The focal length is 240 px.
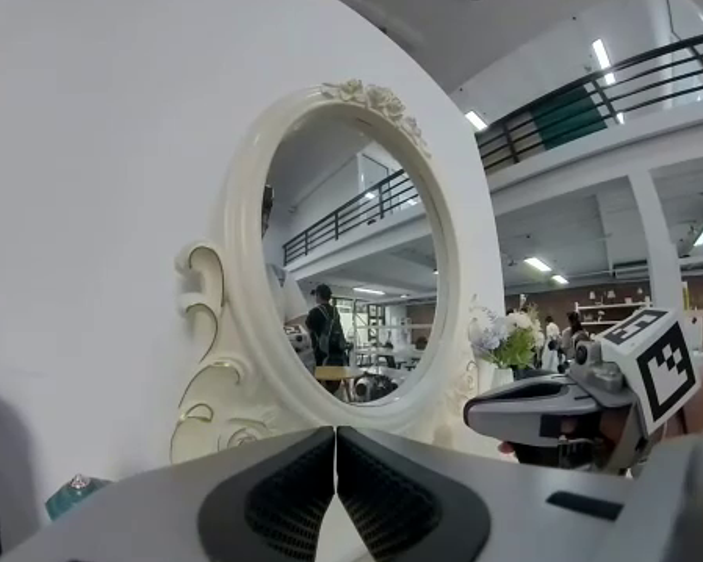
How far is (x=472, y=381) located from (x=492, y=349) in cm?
10.6

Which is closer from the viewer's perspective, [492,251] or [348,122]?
[348,122]

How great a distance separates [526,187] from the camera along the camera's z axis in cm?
236.1

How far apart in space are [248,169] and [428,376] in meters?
0.483

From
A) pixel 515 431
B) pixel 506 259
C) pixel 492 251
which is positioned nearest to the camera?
pixel 515 431

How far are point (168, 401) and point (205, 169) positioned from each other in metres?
0.275

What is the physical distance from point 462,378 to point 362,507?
1.753ft

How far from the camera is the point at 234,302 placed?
0.241m

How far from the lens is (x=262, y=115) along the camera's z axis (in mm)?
309

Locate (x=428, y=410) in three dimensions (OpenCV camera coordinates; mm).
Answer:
(156, 253, 416)

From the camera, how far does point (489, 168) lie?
2845 mm

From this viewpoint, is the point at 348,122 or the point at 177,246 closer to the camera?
the point at 177,246

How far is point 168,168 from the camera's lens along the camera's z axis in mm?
225

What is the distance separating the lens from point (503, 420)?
0.494 ft

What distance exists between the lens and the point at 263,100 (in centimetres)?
31.8

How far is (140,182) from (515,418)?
0.430 meters

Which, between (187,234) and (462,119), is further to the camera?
(462,119)

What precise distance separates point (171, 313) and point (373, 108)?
528mm

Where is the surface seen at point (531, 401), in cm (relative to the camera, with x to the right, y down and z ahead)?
(14.3, 9.0, 14.8)

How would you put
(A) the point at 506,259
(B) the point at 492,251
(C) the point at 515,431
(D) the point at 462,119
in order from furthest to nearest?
1. (A) the point at 506,259
2. (D) the point at 462,119
3. (B) the point at 492,251
4. (C) the point at 515,431

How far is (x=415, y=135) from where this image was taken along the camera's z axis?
52.4cm

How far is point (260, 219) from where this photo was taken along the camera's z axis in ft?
0.913

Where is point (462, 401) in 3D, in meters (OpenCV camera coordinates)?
(0.271, 0.282, 0.497)
